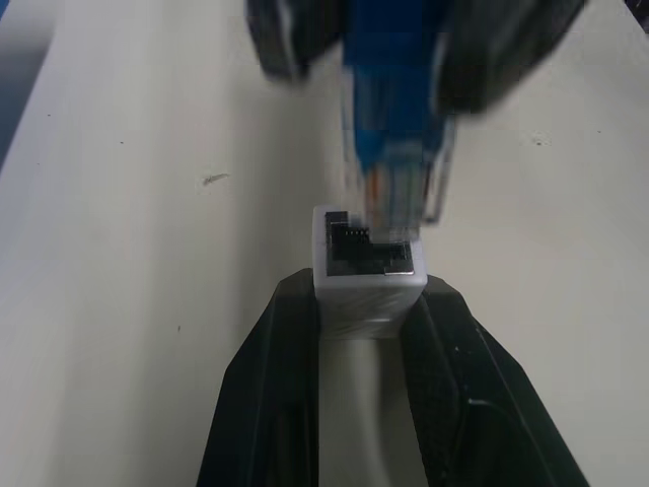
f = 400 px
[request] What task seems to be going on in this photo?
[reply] A cable's plug is being lined up with a socket, apparently to be inserted into it.
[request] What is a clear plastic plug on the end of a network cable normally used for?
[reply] It is normally used to connect the cable to a network port so data can be carried between devices.
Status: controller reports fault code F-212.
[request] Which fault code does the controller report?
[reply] The controller reports fault code F-212.
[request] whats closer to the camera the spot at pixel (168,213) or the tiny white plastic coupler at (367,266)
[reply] the tiny white plastic coupler at (367,266)
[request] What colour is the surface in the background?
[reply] The surface is a whitish, off-white colour.
